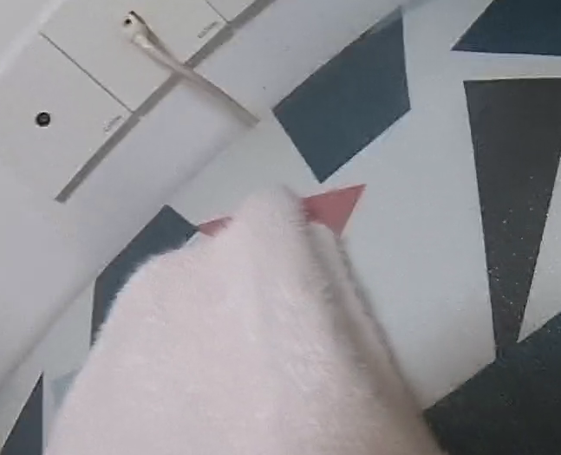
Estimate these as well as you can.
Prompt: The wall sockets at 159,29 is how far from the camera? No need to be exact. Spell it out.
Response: Three hundred ninety-five millimetres.

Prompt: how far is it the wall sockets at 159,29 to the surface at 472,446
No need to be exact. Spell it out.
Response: Three hundred sixteen millimetres.

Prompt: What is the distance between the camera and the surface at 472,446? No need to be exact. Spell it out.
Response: One hundred eighty-five millimetres.

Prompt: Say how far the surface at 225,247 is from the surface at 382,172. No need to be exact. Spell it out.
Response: Seventy-nine millimetres.

